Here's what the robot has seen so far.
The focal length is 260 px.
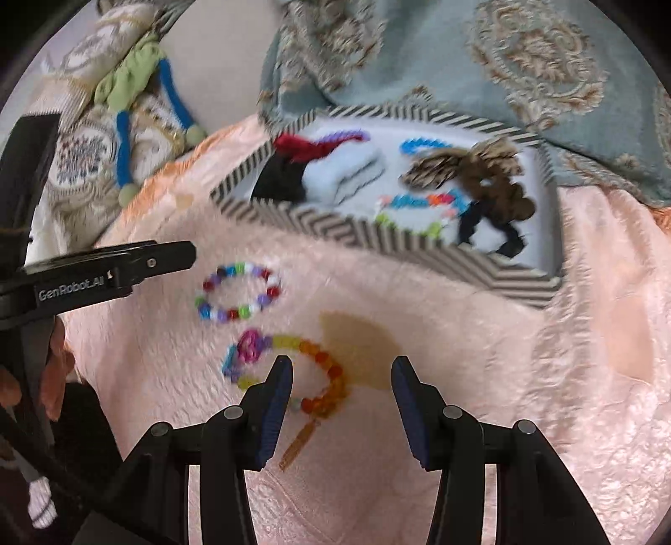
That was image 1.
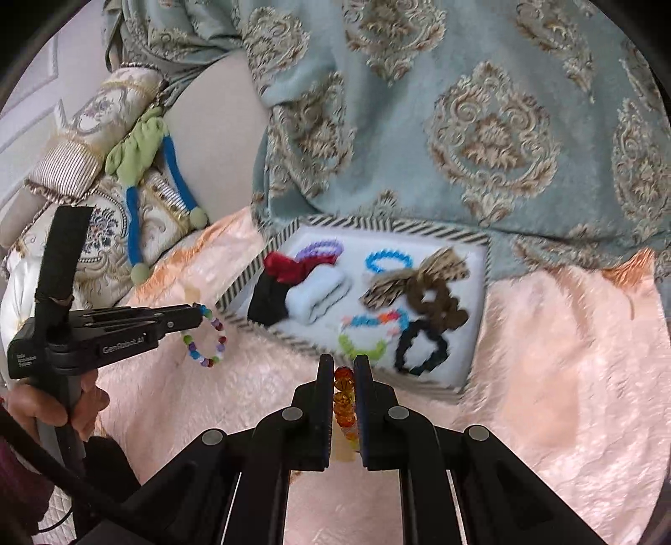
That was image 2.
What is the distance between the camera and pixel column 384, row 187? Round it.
40 cm

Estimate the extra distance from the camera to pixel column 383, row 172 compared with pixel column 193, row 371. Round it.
9 cm

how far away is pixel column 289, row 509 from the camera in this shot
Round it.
16 cm

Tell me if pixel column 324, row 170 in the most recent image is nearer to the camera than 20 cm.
No

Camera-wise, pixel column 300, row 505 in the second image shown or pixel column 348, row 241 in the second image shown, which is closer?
Pixel column 300, row 505 in the second image shown

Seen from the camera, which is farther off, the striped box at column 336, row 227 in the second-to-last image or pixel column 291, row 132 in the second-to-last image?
Pixel column 291, row 132 in the second-to-last image

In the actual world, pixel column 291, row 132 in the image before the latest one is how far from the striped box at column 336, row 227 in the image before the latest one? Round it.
23 cm

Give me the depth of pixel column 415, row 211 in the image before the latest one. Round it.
21 cm

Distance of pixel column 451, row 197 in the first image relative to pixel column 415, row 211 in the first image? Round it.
4 cm

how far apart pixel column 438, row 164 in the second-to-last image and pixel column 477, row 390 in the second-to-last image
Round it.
19 cm

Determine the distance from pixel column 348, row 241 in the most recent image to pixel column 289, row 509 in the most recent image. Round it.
38 cm

